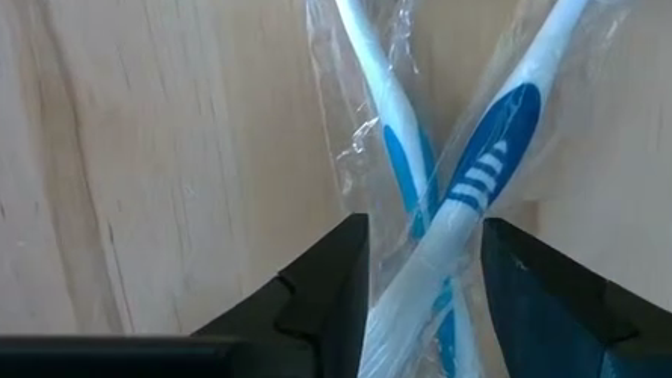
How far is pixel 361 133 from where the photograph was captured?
0.124m

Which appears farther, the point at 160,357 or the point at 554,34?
the point at 554,34

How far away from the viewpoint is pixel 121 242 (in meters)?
0.127

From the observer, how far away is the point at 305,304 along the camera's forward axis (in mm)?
69

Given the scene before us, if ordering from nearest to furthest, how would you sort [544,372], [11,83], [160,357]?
[160,357] → [544,372] → [11,83]

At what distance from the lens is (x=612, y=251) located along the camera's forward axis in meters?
0.142

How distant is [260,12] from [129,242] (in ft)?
0.214

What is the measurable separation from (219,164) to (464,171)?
2.37 inches

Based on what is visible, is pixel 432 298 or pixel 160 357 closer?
pixel 160 357

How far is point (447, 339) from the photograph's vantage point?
13.4cm

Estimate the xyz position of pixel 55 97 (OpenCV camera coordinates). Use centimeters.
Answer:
(-6.4, -2.1, 11.8)

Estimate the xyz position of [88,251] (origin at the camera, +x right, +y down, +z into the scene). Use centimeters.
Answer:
(-6.0, 1.5, 12.7)

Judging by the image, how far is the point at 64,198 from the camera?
4.86 inches

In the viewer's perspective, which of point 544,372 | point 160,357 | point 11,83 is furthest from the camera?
point 11,83

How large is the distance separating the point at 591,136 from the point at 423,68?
0.054 metres

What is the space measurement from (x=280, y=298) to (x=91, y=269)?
0.256 ft

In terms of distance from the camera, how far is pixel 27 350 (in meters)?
0.038

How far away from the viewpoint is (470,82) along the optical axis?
124 mm

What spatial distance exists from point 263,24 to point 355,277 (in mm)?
67

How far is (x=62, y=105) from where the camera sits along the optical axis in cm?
11.8

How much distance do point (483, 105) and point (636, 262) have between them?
73 mm

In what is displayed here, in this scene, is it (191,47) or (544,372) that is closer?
(544,372)

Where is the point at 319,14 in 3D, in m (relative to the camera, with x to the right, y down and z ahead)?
(-0.004, -0.042, 0.116)
